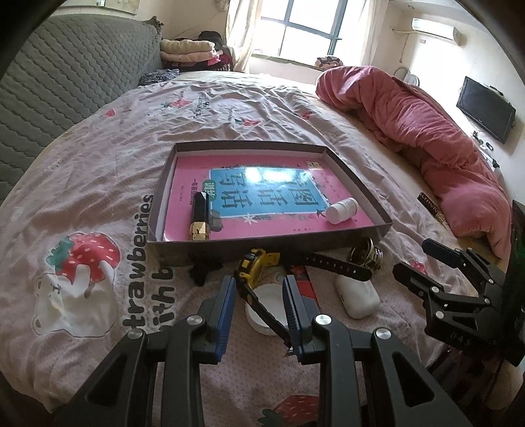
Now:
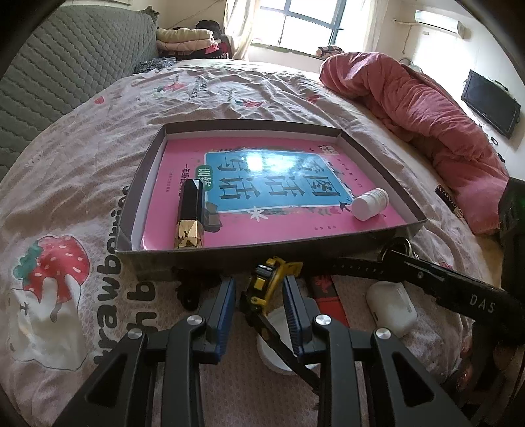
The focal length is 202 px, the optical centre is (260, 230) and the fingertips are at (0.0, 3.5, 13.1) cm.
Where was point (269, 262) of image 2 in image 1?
[253, 251]
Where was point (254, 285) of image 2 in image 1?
[242, 264]
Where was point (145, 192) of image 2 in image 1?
[163, 200]
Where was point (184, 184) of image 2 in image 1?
[194, 196]
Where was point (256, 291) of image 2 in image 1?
[243, 269]
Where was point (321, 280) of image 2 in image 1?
[296, 268]
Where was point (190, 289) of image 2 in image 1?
[199, 273]
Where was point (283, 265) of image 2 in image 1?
[264, 254]
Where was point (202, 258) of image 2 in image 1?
[209, 247]
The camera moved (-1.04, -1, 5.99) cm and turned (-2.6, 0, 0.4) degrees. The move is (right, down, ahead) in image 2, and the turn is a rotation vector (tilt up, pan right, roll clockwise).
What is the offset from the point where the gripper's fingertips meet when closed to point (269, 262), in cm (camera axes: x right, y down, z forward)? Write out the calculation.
In image 1: (253, 251)
Lens distortion: small
Corrected for the turn = (253, 251) rotated by (2.6, 0, -0.4) degrees = (253, 242)
Shift in y = 242 - 262 = -20 px
Pixels from centre = 242 - 230 = 12 px
Depth = (focal length * move down - pixels from centre * move ahead) / shift = (202 * (-1) - 12 * 5.99) / (-20) = (-202 - 71.88) / (-20) = -273.88 / (-20) = 13.7 cm
Right of the camera = (x - centre x) * depth / focal length = (269 - 260) * 13.7 / 202 = 0.6 cm
Down from the camera = (y - centre y) * depth / focal length = (262 - 230) * 13.7 / 202 = 2.2 cm
Offset = (right, down, depth) - fingertips = (0.6, 2.2, 13.7) - (0.0, 3.5, 13.1) = (0.6, -1.3, 0.6) cm
Between the fingers? maybe
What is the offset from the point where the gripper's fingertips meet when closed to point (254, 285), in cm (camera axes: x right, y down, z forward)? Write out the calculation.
In image 1: (242, 264)
Lens distortion: small
Corrected for the turn = (242, 264) rotated by (2.6, 0, -0.4) degrees = (242, 255)
Shift in y = 255 - 285 = -30 px
Pixels from centre = 255 - 230 = 25 px
Depth = (focal length * move down - pixels from centre * move ahead) / shift = (202 * (-1) - 25 * 5.99) / (-30) = (-202 - 149.75) / (-30) = -351.75 / (-30) = 11.7 cm
Right of the camera = (x - centre x) * depth / focal length = (254 - 260) * 11.7 / 202 = -0.3 cm
Down from the camera = (y - centre y) * depth / focal length = (285 - 230) * 11.7 / 202 = 3.2 cm
Offset = (right, down, depth) - fingertips = (-0.3, 3.2, 11.7) - (0.0, 3.5, 13.1) = (-0.3, -0.3, -1.4) cm
Between the fingers? yes
